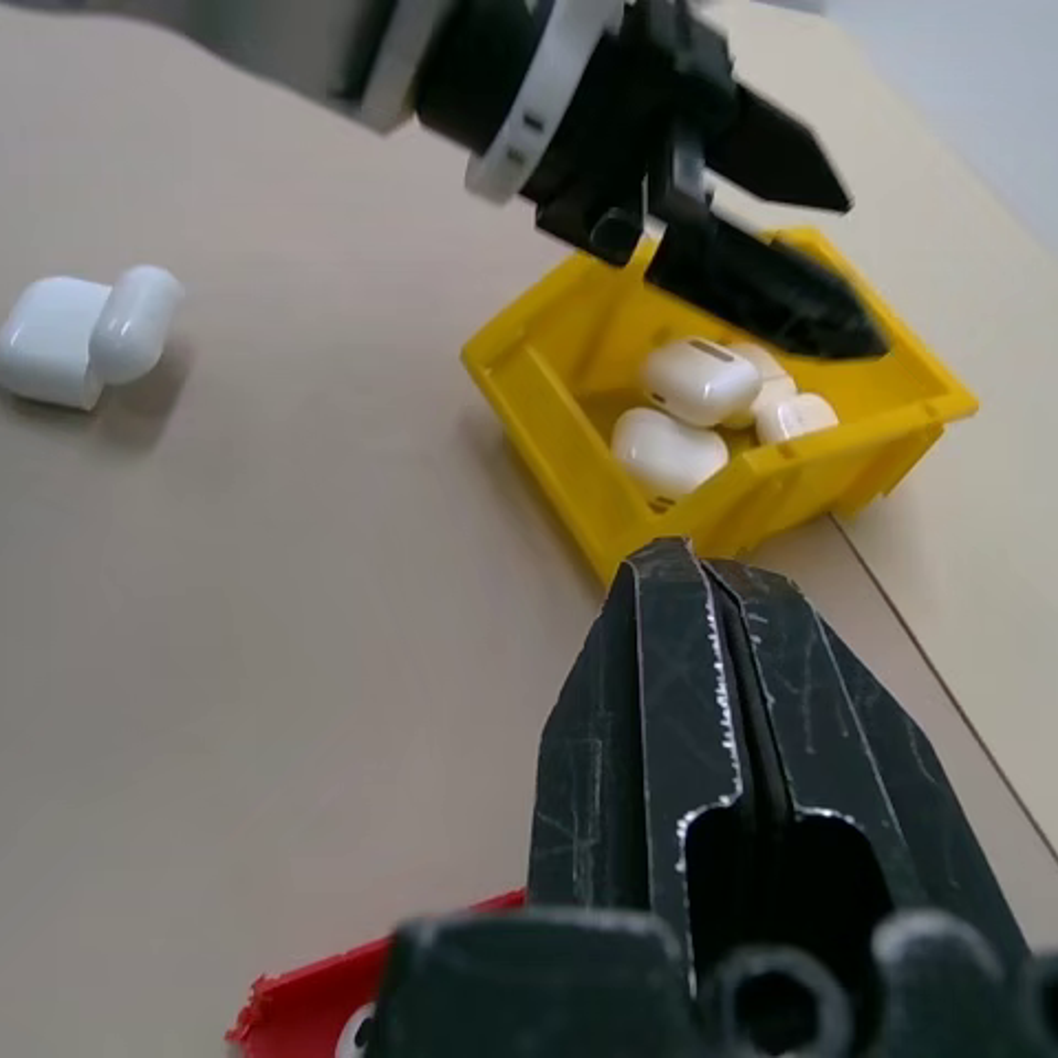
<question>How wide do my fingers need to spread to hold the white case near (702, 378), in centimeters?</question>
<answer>About 4.8 centimeters, judging by the image.</answer>
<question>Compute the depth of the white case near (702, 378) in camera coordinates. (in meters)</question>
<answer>Depth: 0.378 meters.</answer>
